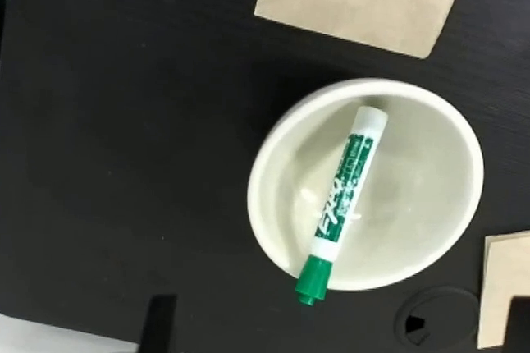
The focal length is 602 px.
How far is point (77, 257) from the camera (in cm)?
42.3
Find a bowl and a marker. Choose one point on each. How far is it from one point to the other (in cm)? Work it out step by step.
Bowl: at (424, 190), depth ≈ 36.0 cm
Marker: at (342, 199), depth ≈ 33.4 cm
Difference in the image plane ≈ 5.5 cm
Depth difference = 36.0 - 33.4 = 2.6 cm
Total distance = sqrt(difference in the image plane^2 + depth difference^2) = sqrt(5.5^2 + 2.6^2) = 6.1 cm
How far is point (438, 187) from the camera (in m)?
0.348
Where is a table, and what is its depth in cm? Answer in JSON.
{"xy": [108, 223], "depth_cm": 40.9}
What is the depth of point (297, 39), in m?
0.345
